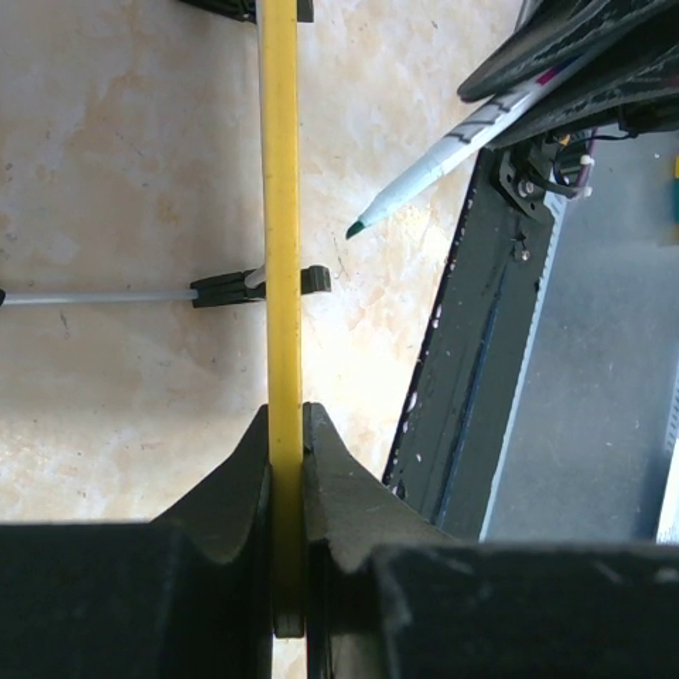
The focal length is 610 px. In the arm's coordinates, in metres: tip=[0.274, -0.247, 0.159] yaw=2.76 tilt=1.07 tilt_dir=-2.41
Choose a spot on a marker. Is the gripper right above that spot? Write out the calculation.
Marker: at (444, 149)
Where the gripper would land: (77, 393)
Error right in the image ≈ 0.060 m
Error up in the image ≈ 0.080 m
Image right, in the arm's axes = (cos(yaw), sin(yaw)) = (cos(2.76), sin(2.76)) = (-0.928, 0.372)
Image up, in the arm's axes = (-sin(yaw), cos(yaw)) = (-0.372, -0.928)
Move = error right × image right + error up × image up = 0.060 × (-0.928, 0.372) + 0.080 × (-0.372, -0.928) = (-0.085, -0.052) m
Goal = tip + move = (0.274, -0.247) + (-0.085, -0.052) = (0.189, -0.299) m
Length of the move = √((-0.085)² + (-0.052)²) = 0.100 m
Lined up (within 0.02 m)? 0.100 ≥ 0.02, so no
